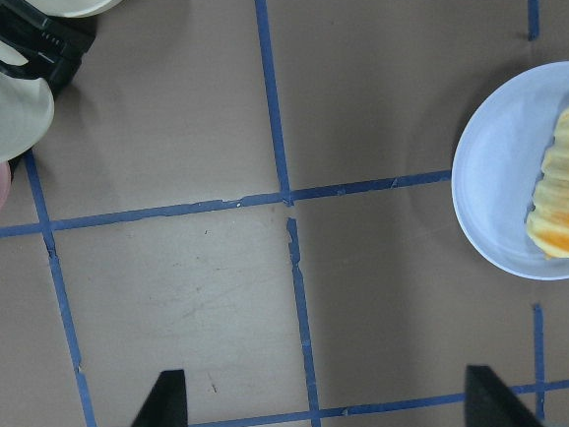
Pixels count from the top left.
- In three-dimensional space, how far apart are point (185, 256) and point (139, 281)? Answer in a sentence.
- I'd say 5.5 cm.
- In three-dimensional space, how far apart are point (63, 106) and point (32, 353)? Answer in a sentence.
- I'd say 26.1 cm.
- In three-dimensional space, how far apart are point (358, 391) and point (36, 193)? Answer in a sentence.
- I'd say 38.8 cm.
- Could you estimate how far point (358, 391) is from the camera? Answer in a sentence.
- Its depth is about 48.9 cm.
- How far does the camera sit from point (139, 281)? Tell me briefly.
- 46.6 cm, roughly.
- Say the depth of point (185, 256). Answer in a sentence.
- That's 46.1 cm.
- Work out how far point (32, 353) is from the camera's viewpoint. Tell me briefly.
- 48.2 cm.
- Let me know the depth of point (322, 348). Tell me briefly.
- 48.0 cm or so.
